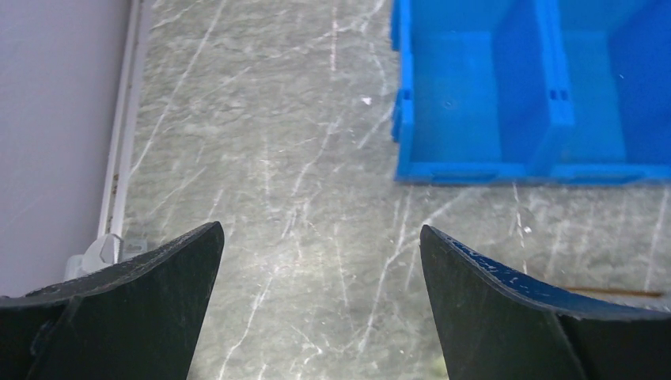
What's the camera's distance to the point at 245,76 in m? No need to be exact. -> It's 0.48 meters away.
For my depth test, please say which of the point at 157,229 and the point at 191,321 is the farther object. -> The point at 157,229 lies farther out.
Give an estimate of the distance between the point at 297,81 and the point at 544,107. Report lengths in m. No need to be exact. -> My estimate is 0.30 meters.
Is the point at 233,277 more distant from the camera than 0.7 meters? -> nope
Tell me which of the point at 500,44 and the point at 544,107 is more distant from the lens. -> the point at 500,44
How far into the scene is the point at 297,81, counting from the camera in m? No need to be exact. -> It's 0.48 meters away.
